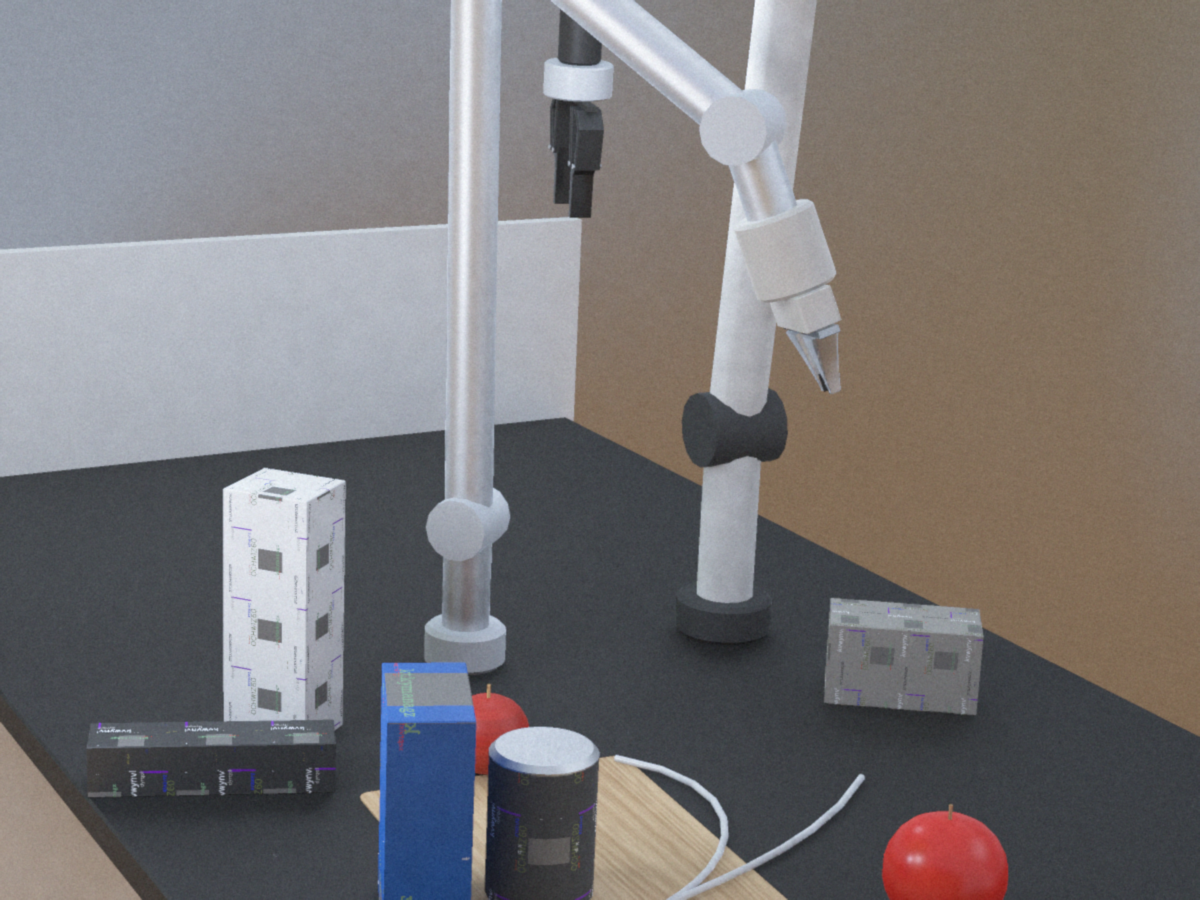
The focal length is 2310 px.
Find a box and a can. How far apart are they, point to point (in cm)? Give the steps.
Box: at (903, 656), depth: about 191.8 cm
Can: at (541, 815), depth: about 151.6 cm
Gap across the image: about 29.8 cm
Depth gap = 191.8 - 151.6 = 40.2 cm
Total distance = sqrt(gap across the image^2 + depth gap^2) = sqrt(29.8^2 + 40.2^2) = 50.0 cm
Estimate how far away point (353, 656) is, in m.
1.996
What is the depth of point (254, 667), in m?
1.787
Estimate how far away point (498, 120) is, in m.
1.865
